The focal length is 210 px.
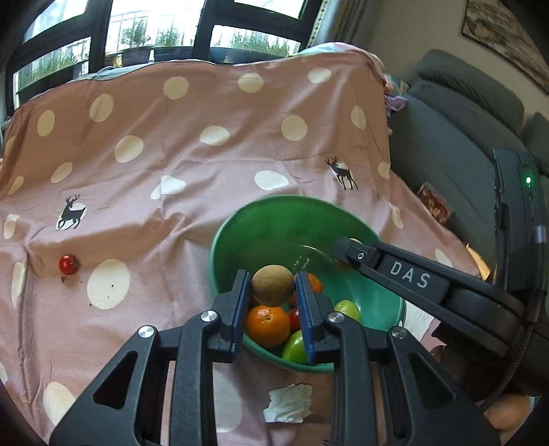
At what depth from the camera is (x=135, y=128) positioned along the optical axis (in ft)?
1.171

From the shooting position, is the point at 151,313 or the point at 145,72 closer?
the point at 151,313

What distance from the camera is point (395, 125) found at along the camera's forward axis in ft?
1.934

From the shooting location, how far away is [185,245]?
0.752 ft

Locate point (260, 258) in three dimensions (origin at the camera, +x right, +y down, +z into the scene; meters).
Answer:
(-0.019, 0.044, 0.267)

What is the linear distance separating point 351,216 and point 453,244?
0.436 metres

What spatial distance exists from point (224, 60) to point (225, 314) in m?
1.336

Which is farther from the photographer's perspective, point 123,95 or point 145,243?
point 123,95

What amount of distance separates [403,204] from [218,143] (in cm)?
51.5

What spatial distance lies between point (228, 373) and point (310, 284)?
0.117 metres

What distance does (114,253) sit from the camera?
21.8 cm

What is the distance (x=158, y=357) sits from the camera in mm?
60

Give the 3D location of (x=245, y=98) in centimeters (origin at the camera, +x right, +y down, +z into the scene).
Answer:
(-7.5, -31.9, 46.3)

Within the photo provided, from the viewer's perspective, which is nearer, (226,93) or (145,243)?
(145,243)

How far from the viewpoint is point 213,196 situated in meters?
0.336

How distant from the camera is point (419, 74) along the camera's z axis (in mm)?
600

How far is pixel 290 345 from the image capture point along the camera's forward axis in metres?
0.178

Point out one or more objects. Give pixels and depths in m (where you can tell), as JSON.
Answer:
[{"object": "round brown fruit", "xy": [273, 285], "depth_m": 0.118}, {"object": "red cherry tomato", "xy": [69, 264]}, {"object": "crumpled tissue", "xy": [288, 403], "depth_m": 0.143}, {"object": "grey sofa", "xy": [456, 137]}, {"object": "green bowl", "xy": [275, 223], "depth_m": 0.276}, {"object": "snack packet", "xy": [434, 202], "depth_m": 0.456}]
